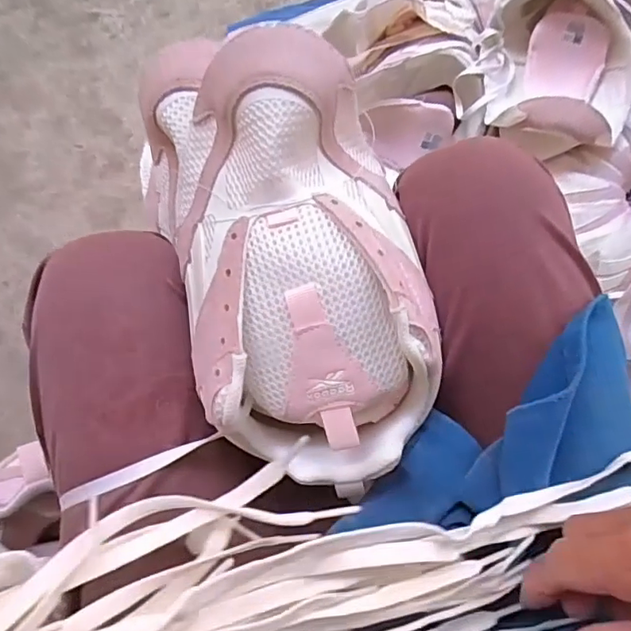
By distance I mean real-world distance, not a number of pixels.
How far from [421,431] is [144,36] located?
2.956ft

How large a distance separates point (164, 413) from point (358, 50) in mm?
625

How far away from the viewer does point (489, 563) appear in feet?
0.814

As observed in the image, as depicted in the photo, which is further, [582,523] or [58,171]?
[58,171]

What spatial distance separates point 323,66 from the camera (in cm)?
26.5

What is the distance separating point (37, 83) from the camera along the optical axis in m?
0.915

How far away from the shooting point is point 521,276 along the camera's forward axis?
0.282m

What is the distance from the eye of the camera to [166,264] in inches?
12.67

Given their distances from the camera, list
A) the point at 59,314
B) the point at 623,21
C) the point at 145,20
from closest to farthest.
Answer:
the point at 59,314, the point at 623,21, the point at 145,20

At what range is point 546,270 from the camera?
284 millimetres

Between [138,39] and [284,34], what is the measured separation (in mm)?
803

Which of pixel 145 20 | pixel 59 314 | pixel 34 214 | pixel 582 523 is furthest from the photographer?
pixel 145 20

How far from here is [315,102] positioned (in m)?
0.264

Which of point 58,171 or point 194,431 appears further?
point 58,171

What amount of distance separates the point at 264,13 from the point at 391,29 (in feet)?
0.977

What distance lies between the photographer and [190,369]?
0.299 meters

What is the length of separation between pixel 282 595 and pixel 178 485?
9.6 centimetres

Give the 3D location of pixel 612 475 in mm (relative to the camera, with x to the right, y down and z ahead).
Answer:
(150, 81, 275)

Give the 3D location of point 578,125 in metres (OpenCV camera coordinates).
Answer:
(0.295, -0.213, 0.609)

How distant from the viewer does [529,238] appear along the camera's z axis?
0.284m

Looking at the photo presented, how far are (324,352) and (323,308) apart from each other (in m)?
0.022

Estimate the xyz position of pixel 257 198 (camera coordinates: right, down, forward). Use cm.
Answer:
(-2.9, -5.8, 27.0)

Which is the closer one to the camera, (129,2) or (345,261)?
(345,261)
